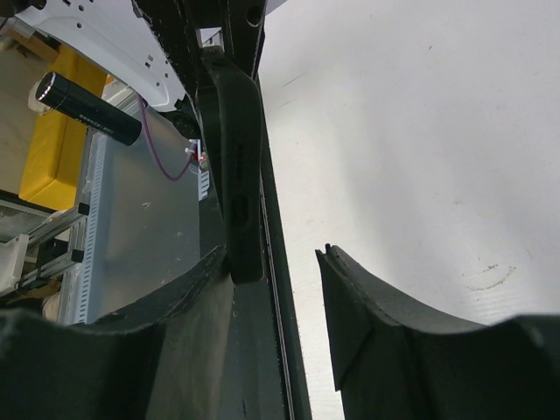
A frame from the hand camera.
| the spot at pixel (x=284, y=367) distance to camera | 17.0 inches |
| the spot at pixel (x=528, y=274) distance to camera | 12.6 inches |
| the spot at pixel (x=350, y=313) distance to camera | 3.6 inches |
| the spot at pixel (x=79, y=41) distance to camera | 15.6 inches |
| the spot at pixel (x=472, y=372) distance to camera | 1.6 inches |
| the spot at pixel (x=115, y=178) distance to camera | 32.3 inches |
